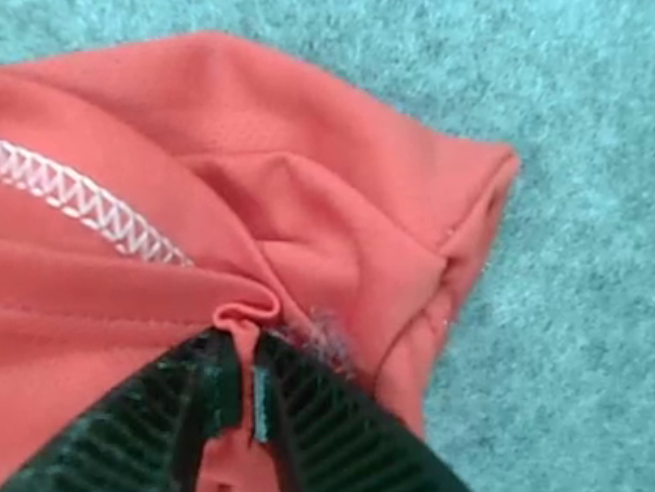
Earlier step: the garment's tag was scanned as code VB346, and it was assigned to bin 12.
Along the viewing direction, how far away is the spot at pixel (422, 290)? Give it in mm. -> Approximately 123 millimeters
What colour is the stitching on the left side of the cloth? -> The stitching is white.
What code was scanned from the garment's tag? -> VB346
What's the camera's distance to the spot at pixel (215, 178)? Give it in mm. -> Approximately 122 millimeters
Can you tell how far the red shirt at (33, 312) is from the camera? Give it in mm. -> Approximately 118 millimeters
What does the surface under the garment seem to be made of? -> A fuzzy, felt-like fabric
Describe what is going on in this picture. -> A dark gripper with ridged fingers is pinching a fold of a coral-red garment. The garment lies bunched up on a teal surface, with a zigzag line of stitching showing on its left side.
